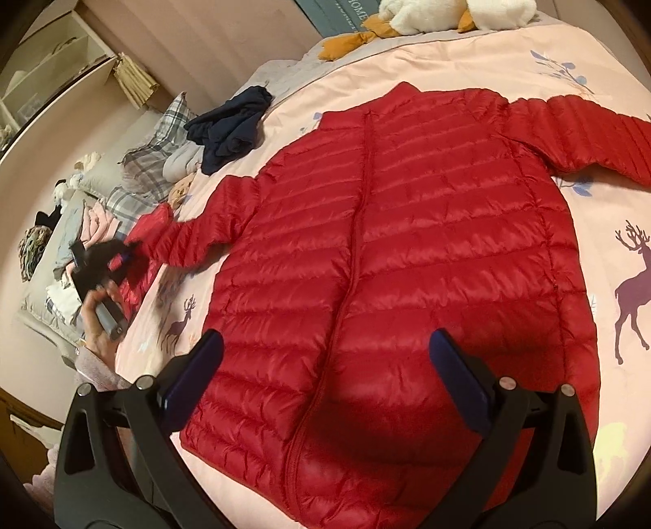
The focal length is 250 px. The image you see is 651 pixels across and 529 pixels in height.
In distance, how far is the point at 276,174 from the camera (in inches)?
15.91

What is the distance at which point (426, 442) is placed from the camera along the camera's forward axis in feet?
0.350

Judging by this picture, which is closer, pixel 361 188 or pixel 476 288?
pixel 476 288

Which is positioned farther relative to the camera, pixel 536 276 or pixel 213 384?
pixel 213 384

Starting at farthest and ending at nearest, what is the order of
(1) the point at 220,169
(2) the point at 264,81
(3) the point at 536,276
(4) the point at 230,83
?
(4) the point at 230,83 > (2) the point at 264,81 > (1) the point at 220,169 > (3) the point at 536,276

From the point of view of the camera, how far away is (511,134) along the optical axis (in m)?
0.186

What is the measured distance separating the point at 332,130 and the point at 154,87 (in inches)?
57.46

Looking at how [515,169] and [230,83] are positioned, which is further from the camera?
[230,83]

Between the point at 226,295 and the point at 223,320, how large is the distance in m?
0.034

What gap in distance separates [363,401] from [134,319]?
66.8 centimetres

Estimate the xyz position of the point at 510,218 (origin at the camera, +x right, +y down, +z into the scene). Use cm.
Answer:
(14.4, -3.1, 15.5)

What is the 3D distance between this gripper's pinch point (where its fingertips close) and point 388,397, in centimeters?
6.3

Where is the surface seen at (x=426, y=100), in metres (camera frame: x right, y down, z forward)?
(0.148, -0.234, 0.294)

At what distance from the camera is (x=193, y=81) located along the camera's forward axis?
3.653 ft

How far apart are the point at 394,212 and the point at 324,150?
0.200 m

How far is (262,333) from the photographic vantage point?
22.4 cm

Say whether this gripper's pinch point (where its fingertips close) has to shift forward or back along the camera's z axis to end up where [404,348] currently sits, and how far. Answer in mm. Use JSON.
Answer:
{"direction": "forward", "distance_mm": 22}

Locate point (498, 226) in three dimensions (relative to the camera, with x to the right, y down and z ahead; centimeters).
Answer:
(13.3, -2.5, 15.9)

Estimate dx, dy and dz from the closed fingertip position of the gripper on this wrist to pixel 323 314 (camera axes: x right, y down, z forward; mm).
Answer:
(-3, 8, 69)

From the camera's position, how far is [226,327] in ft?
0.881

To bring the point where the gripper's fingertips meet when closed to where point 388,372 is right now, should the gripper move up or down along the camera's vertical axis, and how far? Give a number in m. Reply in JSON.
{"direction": "down", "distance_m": 0.036}

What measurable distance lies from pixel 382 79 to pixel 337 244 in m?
0.473

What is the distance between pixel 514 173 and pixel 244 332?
0.308 metres

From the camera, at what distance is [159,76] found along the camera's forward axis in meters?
1.021

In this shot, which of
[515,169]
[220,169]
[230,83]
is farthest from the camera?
[230,83]

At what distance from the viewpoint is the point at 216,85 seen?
1158 mm

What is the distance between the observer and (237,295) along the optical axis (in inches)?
11.23
